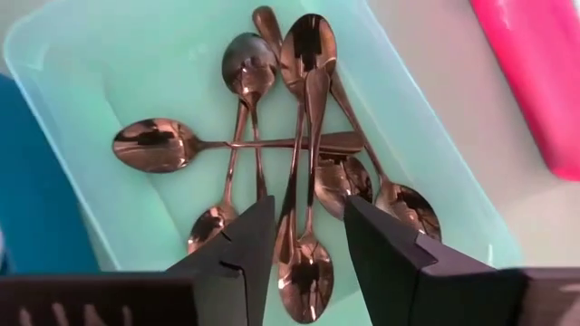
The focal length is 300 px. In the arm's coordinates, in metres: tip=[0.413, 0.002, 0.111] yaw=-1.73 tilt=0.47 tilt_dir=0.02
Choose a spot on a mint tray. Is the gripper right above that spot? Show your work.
Mint tray: at (82, 81)
Where the gripper would land: (316, 204)
Gap right in the image ≈ -0.182 m
Gap up in the image ≈ 0.094 m
Image right, in the arm's axes = (cos(yaw), sin(yaw)) = (cos(-1.73), sin(-1.73)) = (-0.159, -0.987)
Image up, in the arm's axes = (-sin(yaw), cos(yaw)) = (0.987, -0.159)
Move = gap right * image right + gap up * image up = -0.182 * (-0.159, -0.987) + 0.094 * (0.987, -0.159) = (0.122, 0.165) m
Target = tip + move = (0.413, 0.002) + (0.122, 0.165) = (0.535, 0.167) m
Distance to move = sqrt(0.122^2 + 0.165^2) = 0.205 m
Lined up (within 0.02 m)? 0.205 >= 0.02, so no
